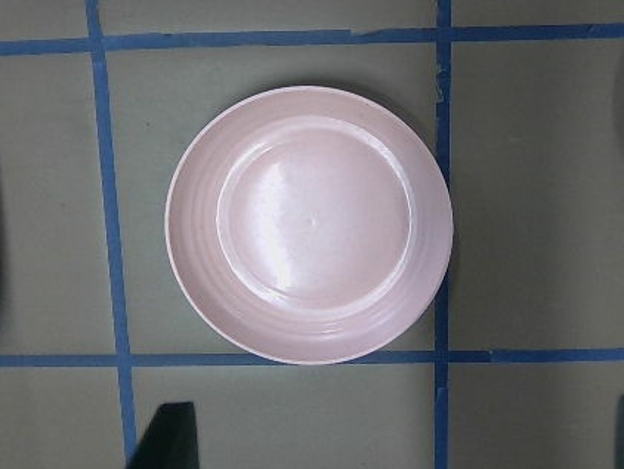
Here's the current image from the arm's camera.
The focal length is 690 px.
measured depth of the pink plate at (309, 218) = 50.3cm
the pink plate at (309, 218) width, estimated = 20.1cm
